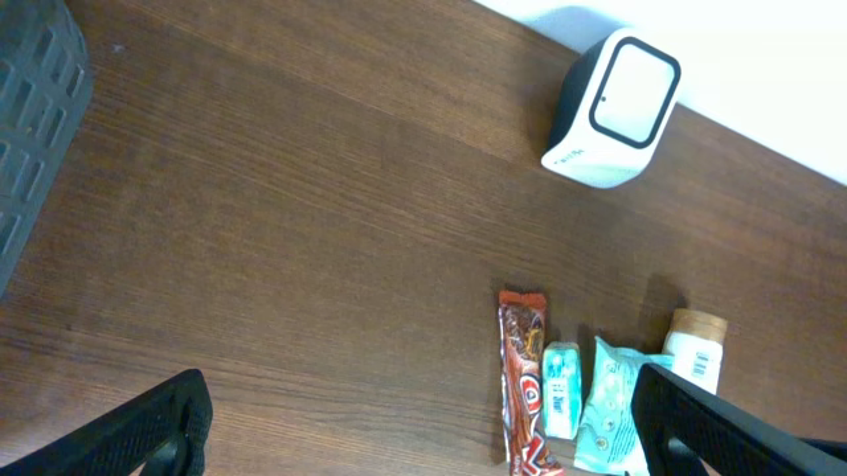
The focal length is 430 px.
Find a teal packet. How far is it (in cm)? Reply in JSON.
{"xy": [560, 368], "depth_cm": 38.6}
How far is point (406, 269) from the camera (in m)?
0.39
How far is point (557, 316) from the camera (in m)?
0.43
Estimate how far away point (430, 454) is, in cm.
38.0
